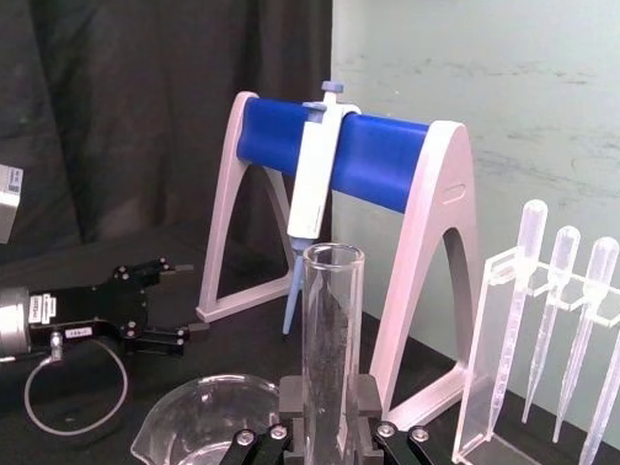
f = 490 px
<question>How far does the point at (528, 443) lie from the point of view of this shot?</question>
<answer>About 434mm from the camera.</answer>
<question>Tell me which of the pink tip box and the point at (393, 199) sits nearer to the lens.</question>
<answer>This image doesn't seem to have a pink tip box in it.</answer>
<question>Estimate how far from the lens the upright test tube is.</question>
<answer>Its depth is about 132mm.</answer>
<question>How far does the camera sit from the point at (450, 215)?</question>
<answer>Somewhere near 377mm.</answer>
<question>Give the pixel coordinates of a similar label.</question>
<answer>(78, 335)</answer>
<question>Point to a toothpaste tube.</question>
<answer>I can't find the toothpaste tube in this picture.</answer>
